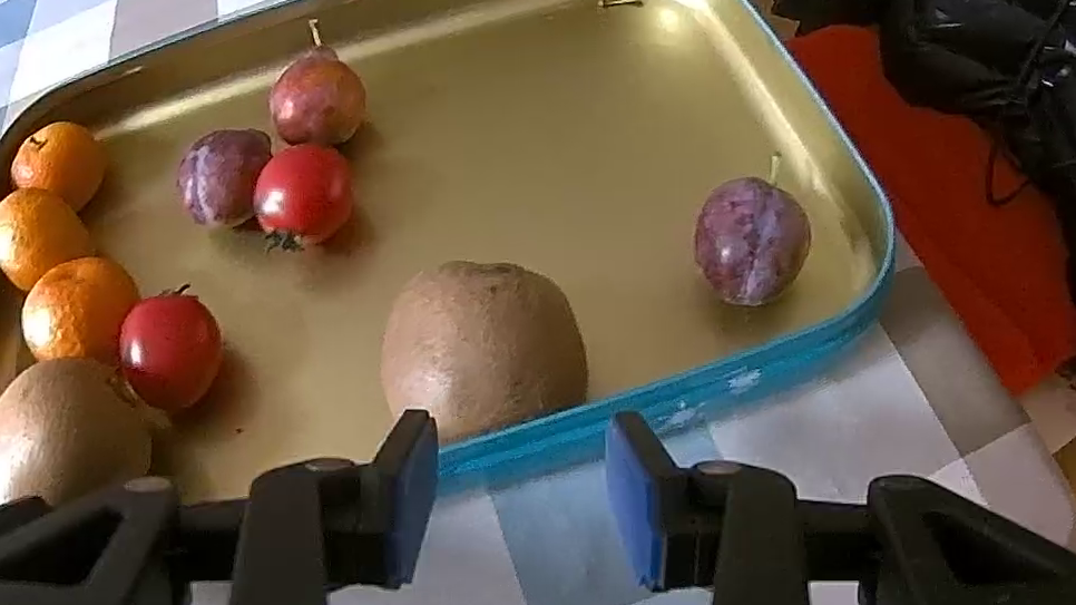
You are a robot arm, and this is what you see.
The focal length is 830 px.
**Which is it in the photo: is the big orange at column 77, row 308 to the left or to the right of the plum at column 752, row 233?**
Left

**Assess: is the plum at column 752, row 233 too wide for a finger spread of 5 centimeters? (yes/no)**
No

